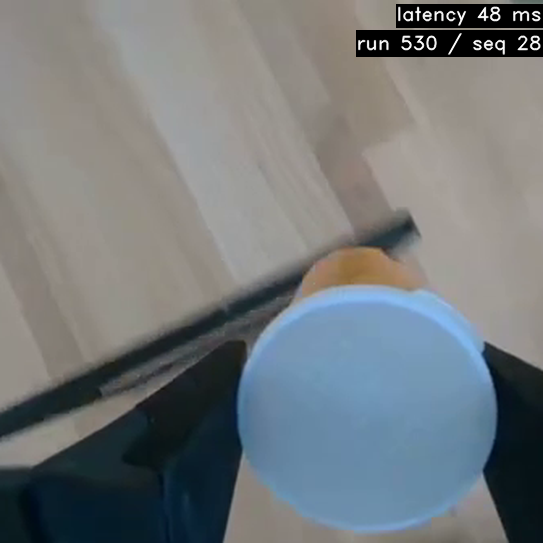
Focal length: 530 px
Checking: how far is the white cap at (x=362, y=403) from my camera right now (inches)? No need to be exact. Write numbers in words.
three inches

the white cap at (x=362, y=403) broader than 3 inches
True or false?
false

